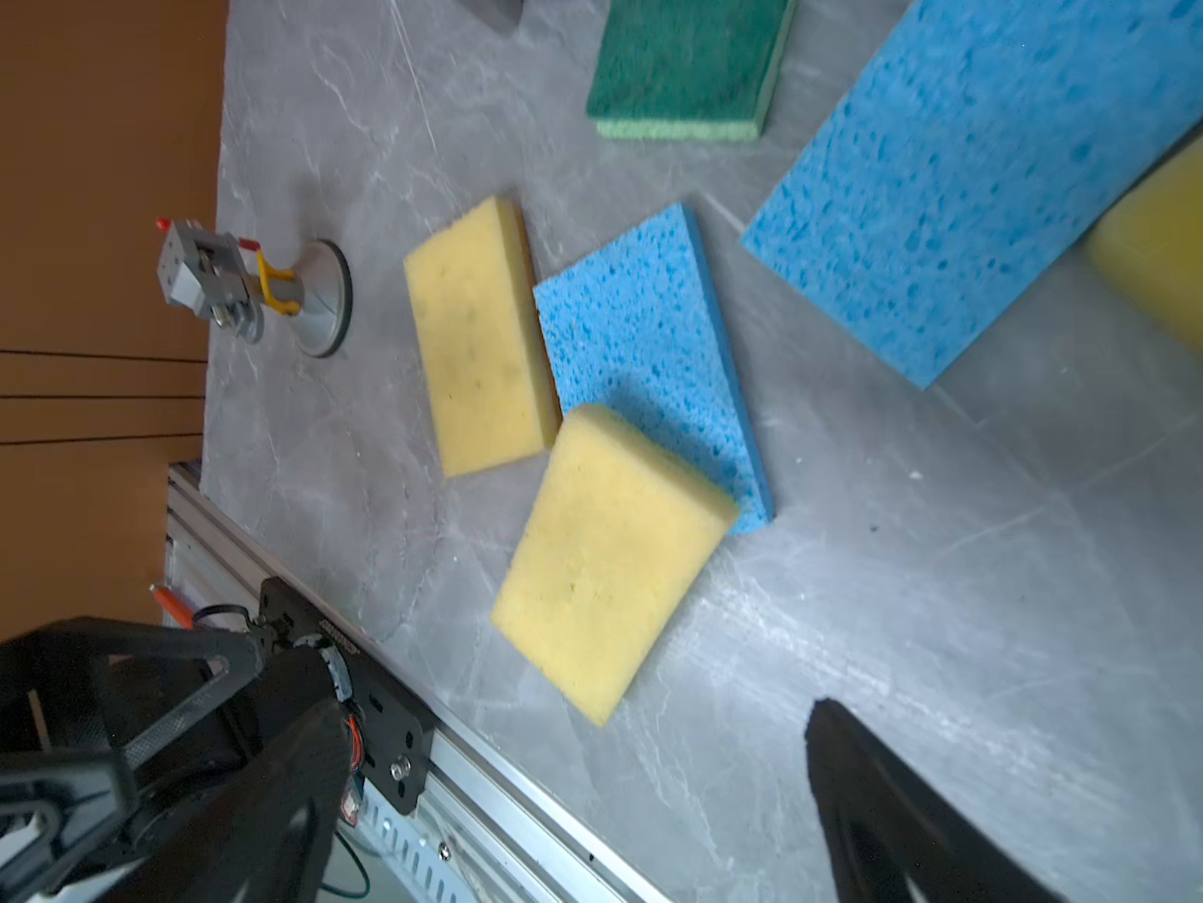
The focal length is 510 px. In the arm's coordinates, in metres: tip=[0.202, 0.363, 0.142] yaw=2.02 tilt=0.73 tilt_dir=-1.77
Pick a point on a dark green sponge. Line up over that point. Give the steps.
Dark green sponge: pixel (690, 58)
Going straight down, the gripper lands at: (757, 558)
Offset right in the picture ~ -0.020 m
Offset up in the picture ~ 0.173 m
Picture right, in the arm's axes = (cos(yaw), sin(yaw)) = (cos(2.02), sin(2.02)) = (-0.434, 0.901)
Picture up, in the arm's axes = (-sin(yaw), cos(yaw)) = (-0.901, -0.434)
Move = offset right * picture right + offset up * picture up = -0.020 * (-0.434, 0.901) + 0.173 * (-0.901, -0.434) = (-0.147, -0.093) m
New position = tip + move = (0.202, 0.363) + (-0.147, -0.093) = (0.055, 0.270) m
Distance to move = sqrt((-0.147)**2 + (-0.093)**2) = 0.174 m
Lined up before the move (within 0.02 m)? 0.174 >= 0.02, so no
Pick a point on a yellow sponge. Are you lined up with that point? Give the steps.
Yellow sponge: pixel (469, 271)
Going straight down, the gripper lands at: (757, 558)
Offset right in the picture ~ -0.131 m
Offset up in the picture ~ 0.118 m
Picture right, in the arm's axes = (cos(yaw), sin(yaw)) = (cos(2.02), sin(2.02)) = (-0.434, 0.901)
Picture up, in the arm's axes = (-sin(yaw), cos(yaw)) = (-0.901, -0.434)
Move = offset right * picture right + offset up * picture up = -0.131 * (-0.434, 0.901) + 0.118 * (-0.901, -0.434) = (-0.049, -0.169) m
New position = tip + move = (0.202, 0.363) + (-0.049, -0.169) = (0.153, 0.194) m
Distance to move = sqrt((-0.049)**2 + (-0.169)**2) = 0.176 m
Lined up (within 0.02 m)? 0.176 >= 0.02, so no
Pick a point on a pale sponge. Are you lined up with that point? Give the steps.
Pale sponge: pixel (629, 521)
Going straight down, the gripper lands at: (757, 558)
Offset right in the picture ~ -0.037 m
Offset up in the picture ~ 0.016 m
Picture right, in the arm's axes = (cos(yaw), sin(yaw)) = (cos(2.02), sin(2.02)) = (-0.434, 0.901)
Picture up, in the arm's axes = (-sin(yaw), cos(yaw)) = (-0.901, -0.434)
Move = offset right * picture right + offset up * picture up = -0.037 * (-0.434, 0.901) + 0.016 * (-0.901, -0.434) = (0.002, -0.040) m
New position = tip + move = (0.202, 0.363) + (0.002, -0.040) = (0.204, 0.323) m
Distance to move = sqrt(0.002**2 + (-0.040)**2) = 0.040 m
Lined up (within 0.02 m)? 0.040 >= 0.02, so no
